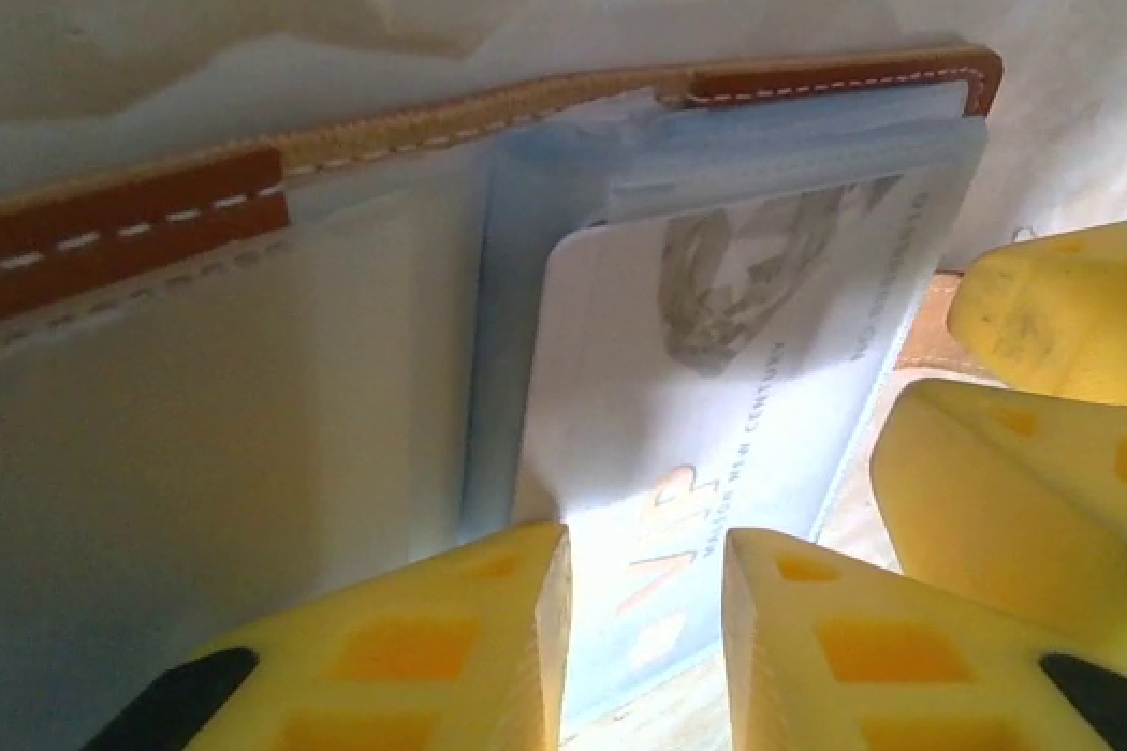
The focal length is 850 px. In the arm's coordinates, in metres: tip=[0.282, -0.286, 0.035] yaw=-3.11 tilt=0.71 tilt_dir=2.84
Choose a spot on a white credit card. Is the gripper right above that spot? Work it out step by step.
White credit card: at (696, 357)
Where the gripper would land: (613, 527)
Offset right in the picture ≈ 0.011 m
Offset up in the picture ≈ 0.022 m
Picture right, in the arm's axes = (cos(yaw), sin(yaw)) = (cos(-3.11), sin(-3.11)) = (-1.000, -0.032)
Picture up, in the arm's axes = (-sin(yaw), cos(yaw)) = (0.032, -1.000)
Move = offset right × picture right + offset up × picture up = 0.011 × (-1.000, -0.032) + 0.022 × (0.032, -1.000) = (-0.010, -0.022) m
Target = tip + move = (0.282, -0.286) + (-0.010, -0.022) = (0.272, -0.308) m
Length of the move = √((-0.010)² + (-0.022)²) = 0.024 m
Lined up (within 0.02 m)? 0.024 ≥ 0.02, so no
